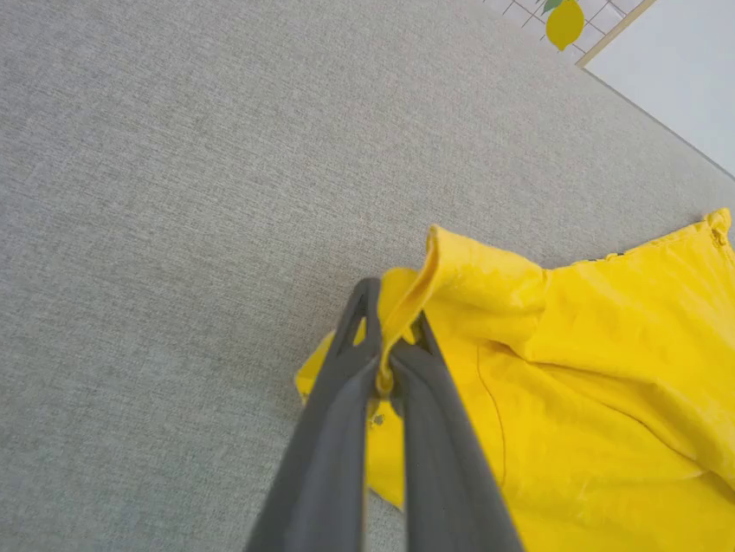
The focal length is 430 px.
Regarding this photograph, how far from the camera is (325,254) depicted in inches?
8.12

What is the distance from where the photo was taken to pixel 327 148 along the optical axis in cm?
22.4

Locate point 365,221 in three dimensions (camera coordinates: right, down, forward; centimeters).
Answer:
(-0.1, -2.9, 22.0)

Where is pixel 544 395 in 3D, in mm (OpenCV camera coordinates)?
(95, 64, 227)

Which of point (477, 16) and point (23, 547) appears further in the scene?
point (477, 16)

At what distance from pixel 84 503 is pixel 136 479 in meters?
0.018

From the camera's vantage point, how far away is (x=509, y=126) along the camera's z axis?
300 millimetres

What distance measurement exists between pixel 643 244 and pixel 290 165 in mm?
269

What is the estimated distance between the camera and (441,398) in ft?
0.239

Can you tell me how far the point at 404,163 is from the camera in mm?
243

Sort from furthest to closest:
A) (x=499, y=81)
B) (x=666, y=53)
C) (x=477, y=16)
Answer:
(x=666, y=53), (x=477, y=16), (x=499, y=81)

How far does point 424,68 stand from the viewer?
28.2cm

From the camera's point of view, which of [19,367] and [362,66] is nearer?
[19,367]

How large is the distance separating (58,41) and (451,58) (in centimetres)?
24.1

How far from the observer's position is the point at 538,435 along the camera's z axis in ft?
0.718

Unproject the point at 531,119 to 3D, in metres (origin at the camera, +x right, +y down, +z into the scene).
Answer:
(0.126, -0.121, 0.318)

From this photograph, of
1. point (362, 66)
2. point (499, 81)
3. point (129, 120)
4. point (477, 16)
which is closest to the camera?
point (129, 120)

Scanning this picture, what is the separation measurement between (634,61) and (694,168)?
0.789m

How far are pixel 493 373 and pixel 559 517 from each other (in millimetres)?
80

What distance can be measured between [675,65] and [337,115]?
1.190 m

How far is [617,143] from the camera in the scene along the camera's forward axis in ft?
1.220

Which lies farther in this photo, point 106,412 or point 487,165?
point 487,165

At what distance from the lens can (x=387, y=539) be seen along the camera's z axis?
0.186m
